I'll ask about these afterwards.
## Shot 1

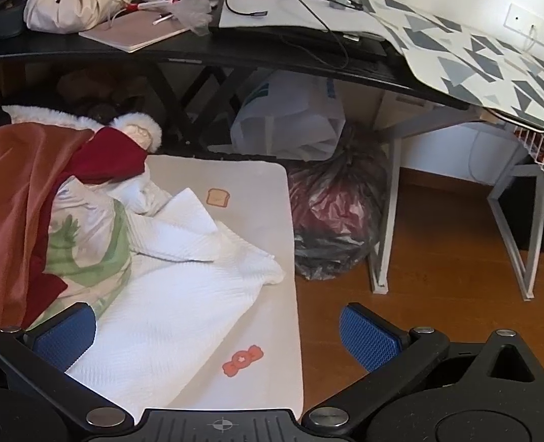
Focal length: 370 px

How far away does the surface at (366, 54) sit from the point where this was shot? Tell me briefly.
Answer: The surface at (366, 54) is at a depth of 72.8 cm.
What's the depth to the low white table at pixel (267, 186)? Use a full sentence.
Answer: Looking through the camera, the low white table at pixel (267, 186) is about 75.7 cm away.
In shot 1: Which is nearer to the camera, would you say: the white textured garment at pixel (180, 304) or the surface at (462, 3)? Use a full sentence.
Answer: Between the white textured garment at pixel (180, 304) and the surface at (462, 3), the one closer to the camera is the white textured garment at pixel (180, 304).
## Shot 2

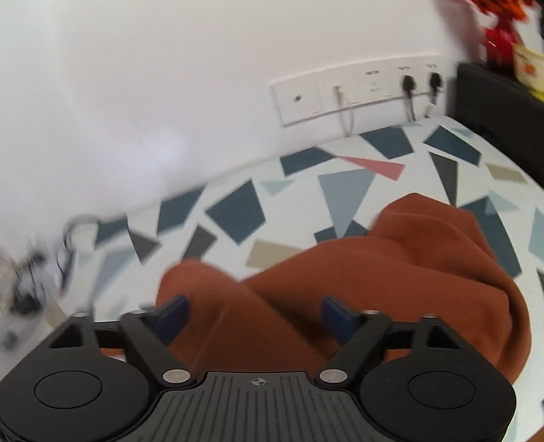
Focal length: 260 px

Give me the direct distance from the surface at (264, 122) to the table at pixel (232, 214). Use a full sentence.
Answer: A string stretched from the surface at (264, 122) to the table at pixel (232, 214) would measure 19.8 cm.
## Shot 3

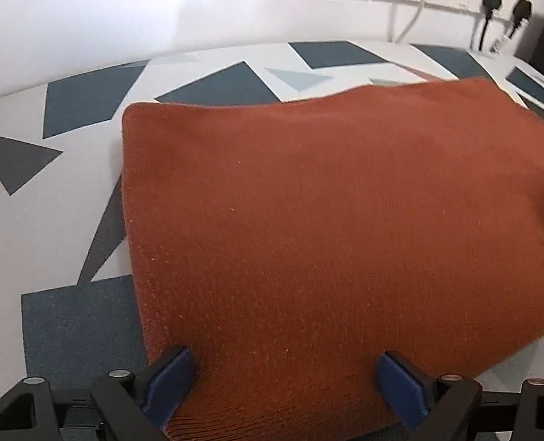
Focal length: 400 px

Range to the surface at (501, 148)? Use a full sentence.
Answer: The camera is separated from the surface at (501, 148) by 28.8 cm.
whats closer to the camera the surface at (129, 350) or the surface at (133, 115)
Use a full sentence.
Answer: Comparing the surface at (129, 350) and the surface at (133, 115), the smaller distance from the camera belongs to the surface at (129, 350).
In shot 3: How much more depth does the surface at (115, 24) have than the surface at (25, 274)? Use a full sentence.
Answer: The depth of the surface at (115, 24) exceeds that of the surface at (25, 274) by 15.5 cm.
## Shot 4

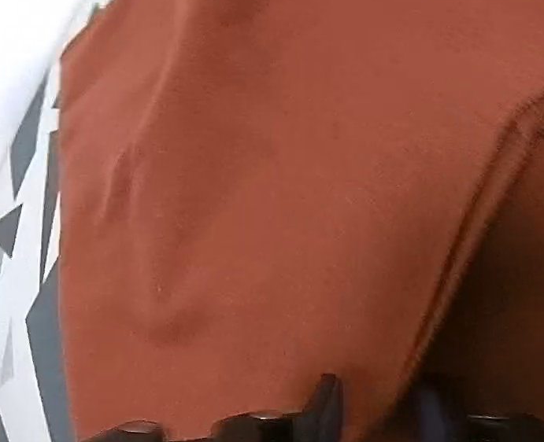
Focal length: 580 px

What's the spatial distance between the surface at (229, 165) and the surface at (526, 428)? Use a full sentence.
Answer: The distance separating the surface at (229, 165) and the surface at (526, 428) is roughly 15.9 cm.
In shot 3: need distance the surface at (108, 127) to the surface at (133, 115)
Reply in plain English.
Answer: Straight-line distance, the surface at (108, 127) to the surface at (133, 115): 6.5 cm.
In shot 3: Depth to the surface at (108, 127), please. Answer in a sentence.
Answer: The distance between the camera and the surface at (108, 127) comes out to 29.6 cm.
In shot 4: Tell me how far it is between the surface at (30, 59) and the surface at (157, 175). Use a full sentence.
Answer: The surface at (30, 59) and the surface at (157, 175) are 47.5 cm apart.
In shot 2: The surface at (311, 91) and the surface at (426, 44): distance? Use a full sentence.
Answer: The real-world distance between the surface at (311, 91) and the surface at (426, 44) is approximately 31.4 cm.
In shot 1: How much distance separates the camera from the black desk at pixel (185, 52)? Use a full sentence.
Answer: Seen from the camera, the black desk at pixel (185, 52) lies at a depth of 64.8 cm.
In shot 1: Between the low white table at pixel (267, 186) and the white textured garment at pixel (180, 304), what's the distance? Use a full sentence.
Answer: The direct distance between the low white table at pixel (267, 186) and the white textured garment at pixel (180, 304) works out to 31.0 cm.
